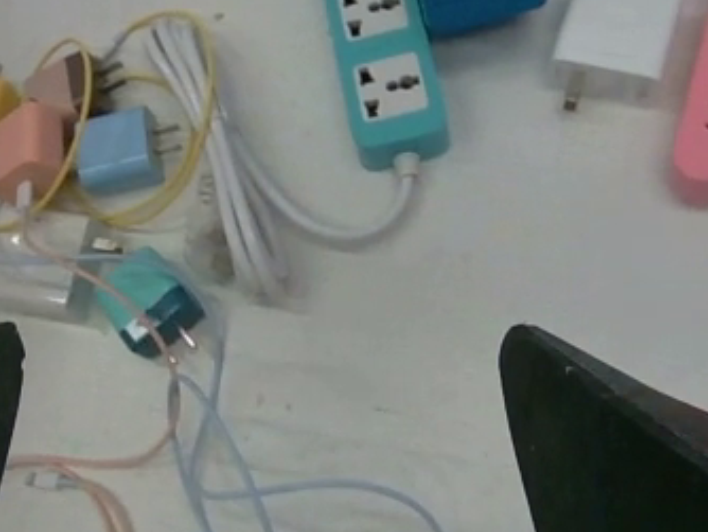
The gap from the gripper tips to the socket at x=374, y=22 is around 32.8 centimeters.
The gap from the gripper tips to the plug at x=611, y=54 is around 32.4 centimeters.
